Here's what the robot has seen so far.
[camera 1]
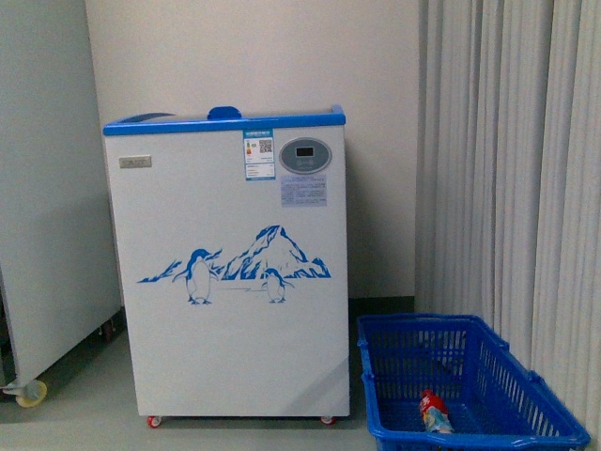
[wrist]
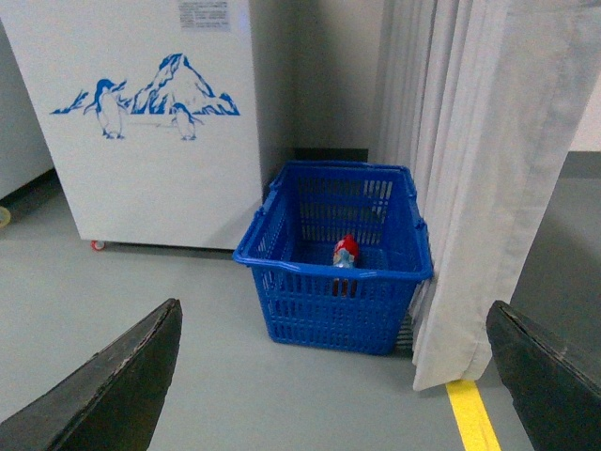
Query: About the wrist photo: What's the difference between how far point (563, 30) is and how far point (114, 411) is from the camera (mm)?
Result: 283 millimetres
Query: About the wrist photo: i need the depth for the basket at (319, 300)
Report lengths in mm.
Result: 660 millimetres
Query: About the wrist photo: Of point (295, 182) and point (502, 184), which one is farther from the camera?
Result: Point (295, 182)
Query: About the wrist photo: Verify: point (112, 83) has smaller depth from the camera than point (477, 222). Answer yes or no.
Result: No
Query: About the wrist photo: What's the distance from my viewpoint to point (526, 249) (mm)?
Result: 475 millimetres
